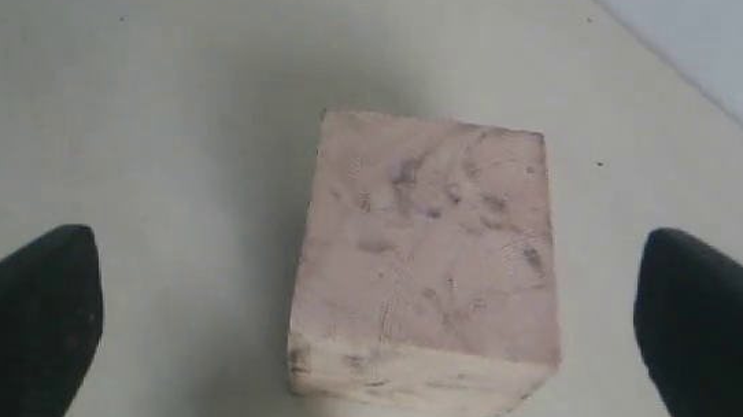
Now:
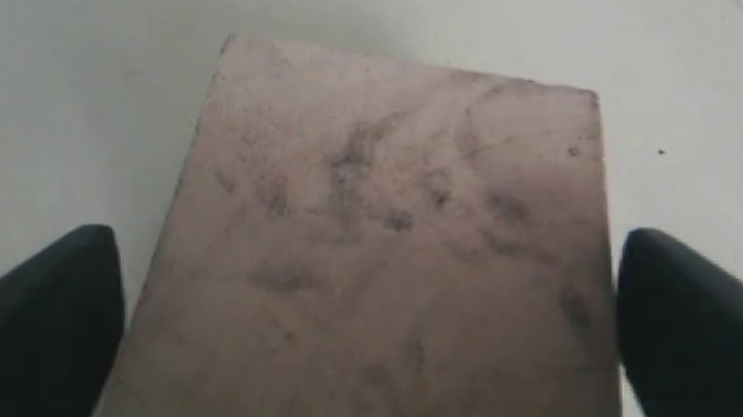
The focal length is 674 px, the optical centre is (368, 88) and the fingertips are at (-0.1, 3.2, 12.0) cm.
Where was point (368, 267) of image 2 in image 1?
[419, 238]
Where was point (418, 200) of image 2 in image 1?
[443, 201]
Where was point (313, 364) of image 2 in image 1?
[395, 288]
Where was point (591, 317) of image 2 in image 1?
[542, 260]
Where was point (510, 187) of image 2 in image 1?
[495, 191]
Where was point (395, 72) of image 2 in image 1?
[423, 126]
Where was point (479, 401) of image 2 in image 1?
[481, 304]
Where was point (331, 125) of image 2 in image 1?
[390, 160]
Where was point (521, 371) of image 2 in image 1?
[503, 288]
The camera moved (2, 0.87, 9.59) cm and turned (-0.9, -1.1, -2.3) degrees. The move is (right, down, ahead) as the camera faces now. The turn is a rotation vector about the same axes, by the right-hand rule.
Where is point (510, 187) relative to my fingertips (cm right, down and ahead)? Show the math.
Match in image 1: (495, 191)
Lens distortion: small
With the camera's turn undone = (495, 191) rotated by (0.9, 1.1, 2.3) degrees = (504, 186)
Shift in x = 504 - 510 = -6 px, too small to triangulate
Depth by eye: about 11.8 cm
Right of the camera = (x - centre x) * depth / focal length = (510 - 368) * 11.8 / 674 = 2.5 cm
Down from the camera = (y - centre y) * depth / focal length = (187 - 88) * 11.8 / 674 = 1.7 cm
From the fingertips = (right, down, depth) - fingertips = (2.5, 1.7, 11.8) - (-0.1, 3.2, 12.0) = (2.6, -1.5, -0.2) cm
If I closed now, would that point be between the fingertips? maybe
